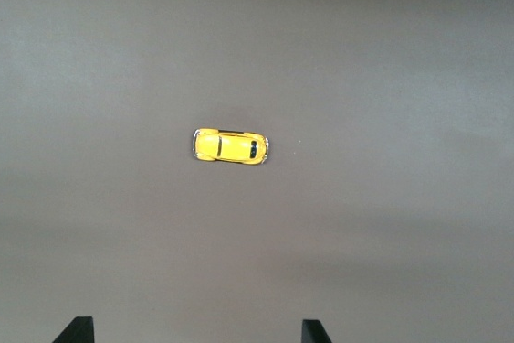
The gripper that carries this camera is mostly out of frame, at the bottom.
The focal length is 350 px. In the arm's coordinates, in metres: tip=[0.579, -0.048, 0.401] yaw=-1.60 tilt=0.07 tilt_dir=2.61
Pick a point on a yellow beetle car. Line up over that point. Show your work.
Yellow beetle car: at (236, 146)
Spot straight below the gripper: (222, 191)
Error right in the picture ≈ 0.022 m
Error up in the picture ≈ 0.071 m
Picture right, in the arm's axes = (cos(yaw), sin(yaw)) = (cos(-1.60), sin(-1.60)) = (-0.029, -1.000)
Picture up, in the arm's axes = (-sin(yaw), cos(yaw)) = (1.000, -0.029)
Move = error right × picture right + error up × picture up = 0.022 × (-0.029, -1.000) + 0.071 × (1.000, -0.029) = (0.070, -0.024) m
Goal = tip + move = (0.579, -0.048) + (0.070, -0.024) = (0.649, -0.072) m
Length of the move = √(0.070² + (-0.024)²) = 0.074 m
Lined up before moving (within 0.02 m)? 0.074 ≥ 0.02, so no
